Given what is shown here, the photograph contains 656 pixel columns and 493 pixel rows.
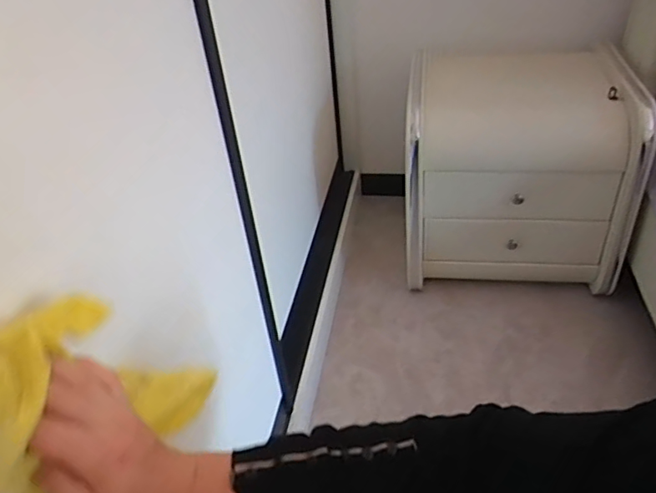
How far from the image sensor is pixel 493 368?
1.20m

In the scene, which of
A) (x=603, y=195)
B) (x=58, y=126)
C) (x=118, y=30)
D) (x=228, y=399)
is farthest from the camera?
(x=603, y=195)

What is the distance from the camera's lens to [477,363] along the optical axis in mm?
1210

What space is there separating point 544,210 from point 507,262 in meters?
0.18

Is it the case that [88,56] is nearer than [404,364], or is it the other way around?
[88,56]

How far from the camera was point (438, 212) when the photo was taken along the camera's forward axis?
1243 mm

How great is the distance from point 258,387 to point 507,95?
0.82 meters

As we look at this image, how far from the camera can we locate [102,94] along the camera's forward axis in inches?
24.81

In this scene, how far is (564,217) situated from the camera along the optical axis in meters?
1.20

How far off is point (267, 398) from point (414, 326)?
1.621 ft

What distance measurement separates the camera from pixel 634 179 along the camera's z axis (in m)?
1.13

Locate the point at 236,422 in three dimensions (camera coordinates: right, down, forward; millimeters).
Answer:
(-147, 283, 885)

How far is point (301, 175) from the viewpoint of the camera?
129.6 centimetres

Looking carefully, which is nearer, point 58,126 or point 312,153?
point 58,126

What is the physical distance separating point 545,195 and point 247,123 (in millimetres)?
670

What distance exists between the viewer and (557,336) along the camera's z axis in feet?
4.09

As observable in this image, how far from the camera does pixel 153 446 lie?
1.162 feet

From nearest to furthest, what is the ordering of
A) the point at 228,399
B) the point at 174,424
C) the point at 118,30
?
the point at 174,424 < the point at 118,30 < the point at 228,399

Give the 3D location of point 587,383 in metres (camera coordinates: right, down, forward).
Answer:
(0.555, 0.293, 1.155)

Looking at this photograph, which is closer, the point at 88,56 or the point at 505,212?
the point at 88,56

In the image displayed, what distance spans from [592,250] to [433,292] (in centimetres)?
38.2

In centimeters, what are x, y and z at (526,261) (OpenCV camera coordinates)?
(47.7, 3.5, 130.4)

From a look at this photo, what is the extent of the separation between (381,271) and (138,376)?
120.1 centimetres
